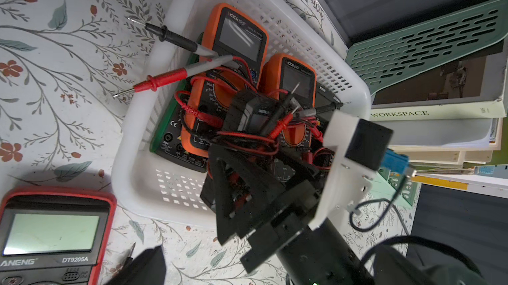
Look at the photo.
The left/right displacement of the white perforated plastic basket near (156,188) relative to the tool tip is 11 cm to the left.
The remaining forward travel before the fingers are even with the white perforated plastic basket near (156,188) is 12 cm.
